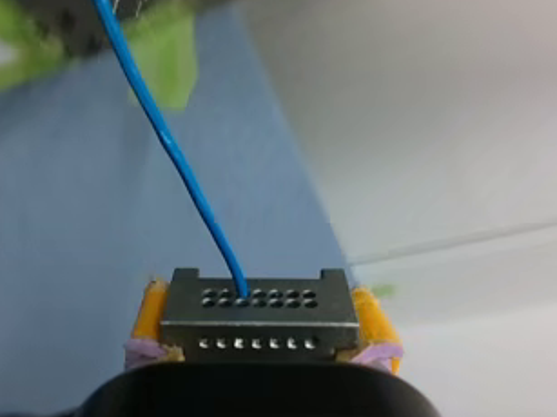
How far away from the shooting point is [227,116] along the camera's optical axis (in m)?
0.641

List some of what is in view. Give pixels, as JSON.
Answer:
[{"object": "thin blue cable", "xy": [176, 158]}, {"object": "small black multi-hole connector", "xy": [256, 316]}]

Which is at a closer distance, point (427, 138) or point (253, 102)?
point (253, 102)

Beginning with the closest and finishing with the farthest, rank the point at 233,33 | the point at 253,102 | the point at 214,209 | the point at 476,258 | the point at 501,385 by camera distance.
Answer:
1. the point at 233,33
2. the point at 253,102
3. the point at 214,209
4. the point at 476,258
5. the point at 501,385

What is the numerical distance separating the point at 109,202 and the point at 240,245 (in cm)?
17.9

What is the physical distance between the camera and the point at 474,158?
0.728m

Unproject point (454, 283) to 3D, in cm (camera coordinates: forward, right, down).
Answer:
(81.7, 25.9, 11.1)

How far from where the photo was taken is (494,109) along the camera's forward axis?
66.1 centimetres

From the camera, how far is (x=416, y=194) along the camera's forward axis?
762 mm

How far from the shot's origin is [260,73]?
0.617 m

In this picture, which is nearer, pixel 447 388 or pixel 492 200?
pixel 492 200

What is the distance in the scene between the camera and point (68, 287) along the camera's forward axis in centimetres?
74.5

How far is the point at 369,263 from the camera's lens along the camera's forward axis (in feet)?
2.565

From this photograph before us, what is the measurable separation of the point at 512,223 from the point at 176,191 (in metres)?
0.435

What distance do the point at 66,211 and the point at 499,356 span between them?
26.86 inches

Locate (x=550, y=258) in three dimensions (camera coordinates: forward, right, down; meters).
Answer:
(0.757, 0.366, 0.068)

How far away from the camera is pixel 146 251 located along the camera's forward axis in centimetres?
72.3

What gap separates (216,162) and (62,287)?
28.9 centimetres
